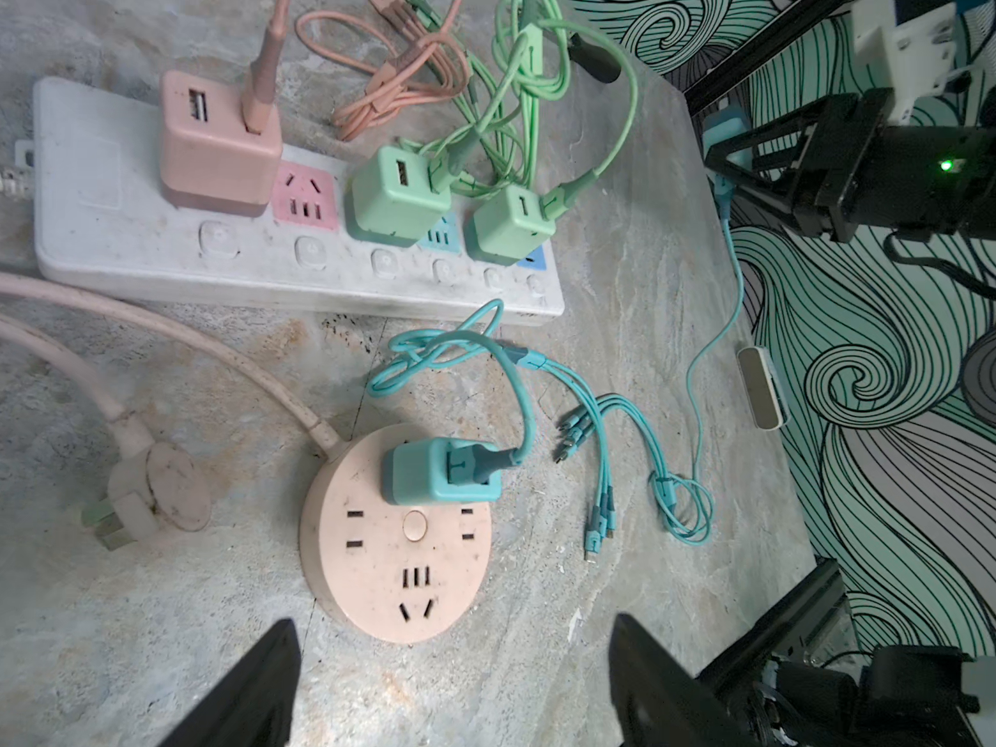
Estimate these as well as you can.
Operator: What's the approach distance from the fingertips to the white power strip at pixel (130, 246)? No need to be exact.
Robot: 12 centimeters
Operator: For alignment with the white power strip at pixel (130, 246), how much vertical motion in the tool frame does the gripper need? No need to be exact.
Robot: up by 6 centimeters
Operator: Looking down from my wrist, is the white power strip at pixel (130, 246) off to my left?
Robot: yep
